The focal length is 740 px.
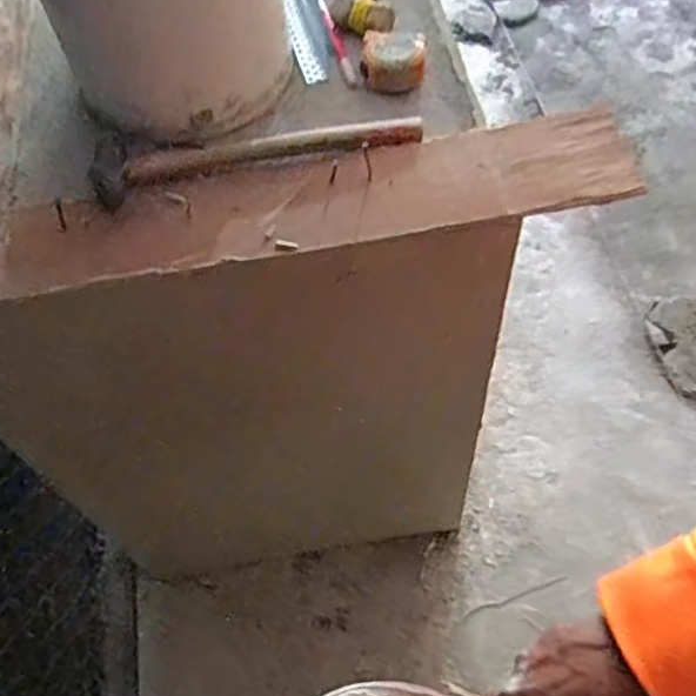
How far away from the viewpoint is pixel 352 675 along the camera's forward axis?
123.4 cm

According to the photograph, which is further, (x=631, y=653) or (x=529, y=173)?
(x=529, y=173)

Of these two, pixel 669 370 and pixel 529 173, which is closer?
pixel 529 173

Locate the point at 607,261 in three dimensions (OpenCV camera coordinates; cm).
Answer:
(55.3, -18.4, 158.3)

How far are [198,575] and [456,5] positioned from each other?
1626mm

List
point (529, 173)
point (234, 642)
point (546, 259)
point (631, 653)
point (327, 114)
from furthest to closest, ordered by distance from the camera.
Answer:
point (546, 259), point (234, 642), point (327, 114), point (529, 173), point (631, 653)

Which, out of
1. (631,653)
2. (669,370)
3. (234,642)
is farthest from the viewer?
(669,370)

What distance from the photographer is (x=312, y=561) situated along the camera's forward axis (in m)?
1.296

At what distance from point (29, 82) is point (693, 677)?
758mm

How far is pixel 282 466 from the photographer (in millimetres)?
1272

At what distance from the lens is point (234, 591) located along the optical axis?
1.278 metres

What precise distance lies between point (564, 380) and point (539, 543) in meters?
0.338

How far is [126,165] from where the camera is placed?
2.188 ft

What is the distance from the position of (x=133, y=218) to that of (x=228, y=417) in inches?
25.30

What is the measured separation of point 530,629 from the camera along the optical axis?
4.060ft

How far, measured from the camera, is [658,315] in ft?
4.975

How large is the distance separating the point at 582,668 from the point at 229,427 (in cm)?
92.6

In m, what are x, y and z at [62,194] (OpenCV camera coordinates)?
(-0.255, -0.137, 0.663)

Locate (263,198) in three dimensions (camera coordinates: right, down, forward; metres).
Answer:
(-0.073, -0.131, 0.648)

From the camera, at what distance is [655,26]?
1.944 m

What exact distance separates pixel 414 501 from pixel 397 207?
29.46 inches

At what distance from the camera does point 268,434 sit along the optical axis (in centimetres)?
125.3
